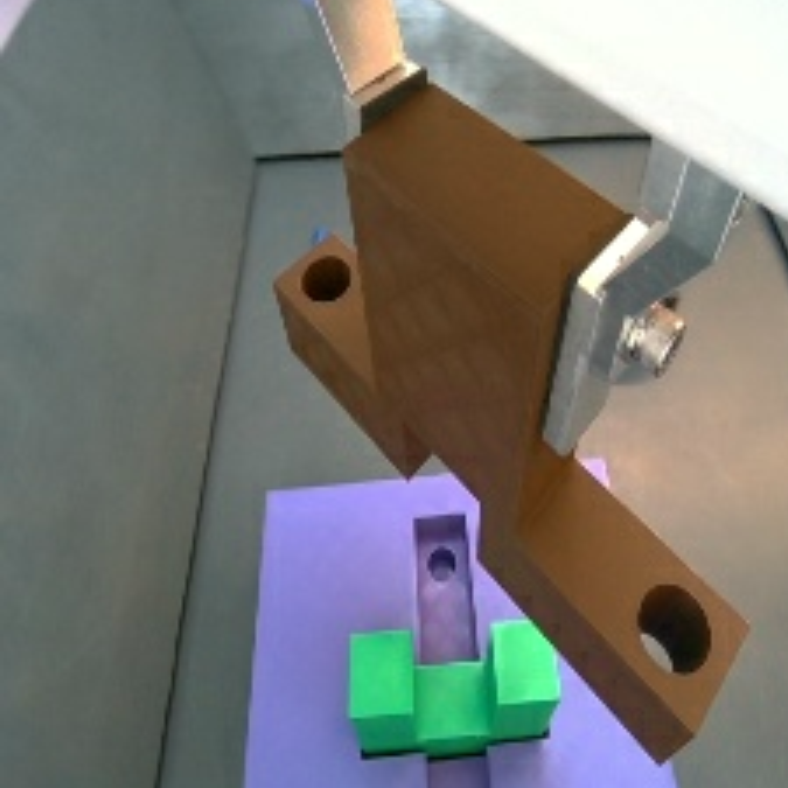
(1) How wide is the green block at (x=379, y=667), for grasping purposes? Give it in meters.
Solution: 0.028 m
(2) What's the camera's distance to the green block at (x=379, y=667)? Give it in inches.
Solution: 10.4 in
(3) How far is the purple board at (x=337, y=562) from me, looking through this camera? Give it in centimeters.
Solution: 34.6 cm
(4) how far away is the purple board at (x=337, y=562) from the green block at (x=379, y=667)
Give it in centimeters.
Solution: 9.2 cm
